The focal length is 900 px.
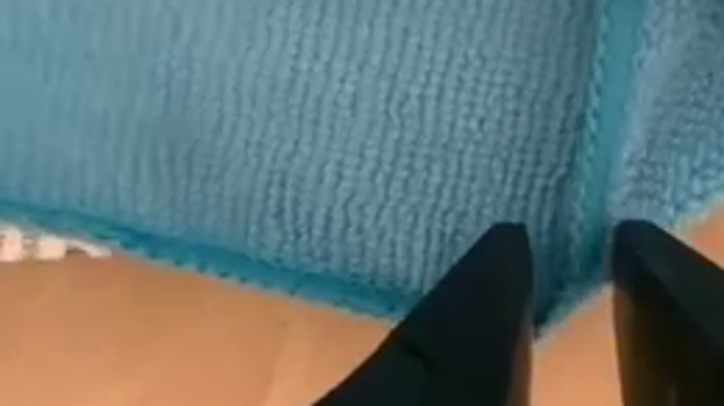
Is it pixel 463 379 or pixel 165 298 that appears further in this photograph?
pixel 165 298

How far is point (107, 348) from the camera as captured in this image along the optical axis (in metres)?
0.120

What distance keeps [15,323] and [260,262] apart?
0.107ft

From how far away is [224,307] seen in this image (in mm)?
119

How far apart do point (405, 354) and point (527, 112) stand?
4.4 cm

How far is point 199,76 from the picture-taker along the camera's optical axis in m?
0.106

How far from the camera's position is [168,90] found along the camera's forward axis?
0.106 metres

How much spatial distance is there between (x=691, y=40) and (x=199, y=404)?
7.8cm

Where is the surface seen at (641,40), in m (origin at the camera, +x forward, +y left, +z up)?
(0.104, -0.034, 0.019)

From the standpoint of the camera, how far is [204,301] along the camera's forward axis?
0.119 metres

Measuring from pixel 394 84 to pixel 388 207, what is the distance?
0.015 m

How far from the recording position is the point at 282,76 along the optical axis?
106mm

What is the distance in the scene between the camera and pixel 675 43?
10.4cm

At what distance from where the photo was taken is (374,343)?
12.0 cm

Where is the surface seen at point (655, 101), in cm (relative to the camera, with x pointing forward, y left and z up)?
(10.5, -3.6, 1.2)

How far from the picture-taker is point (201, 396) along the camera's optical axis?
0.122 m

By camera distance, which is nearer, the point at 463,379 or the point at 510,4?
the point at 463,379

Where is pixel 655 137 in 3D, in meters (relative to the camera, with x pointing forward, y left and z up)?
(0.106, -0.036, 0.008)

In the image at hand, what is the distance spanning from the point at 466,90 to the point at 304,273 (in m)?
0.029
